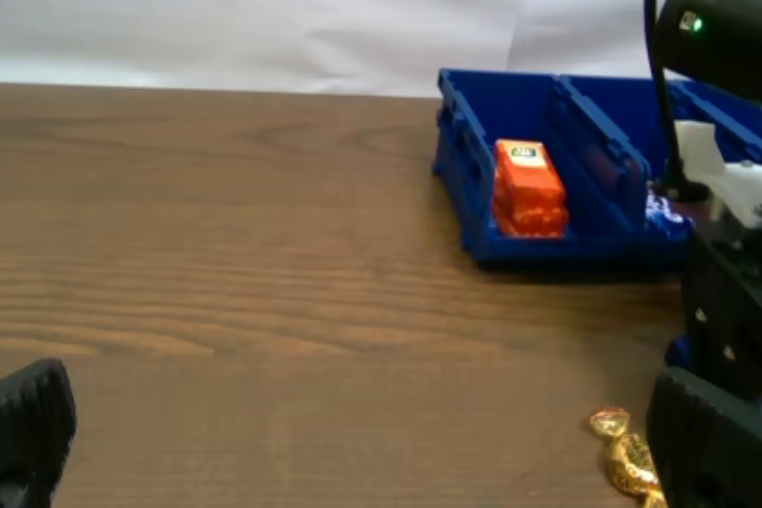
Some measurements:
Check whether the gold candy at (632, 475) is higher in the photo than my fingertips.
no

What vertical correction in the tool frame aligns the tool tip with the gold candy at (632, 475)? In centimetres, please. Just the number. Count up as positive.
-16.4

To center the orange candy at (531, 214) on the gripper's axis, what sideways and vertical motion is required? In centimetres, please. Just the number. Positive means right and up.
(10.6, -12.7)

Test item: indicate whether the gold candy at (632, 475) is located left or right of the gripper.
right

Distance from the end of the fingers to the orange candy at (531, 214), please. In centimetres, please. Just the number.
33.4

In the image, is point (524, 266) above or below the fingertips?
above

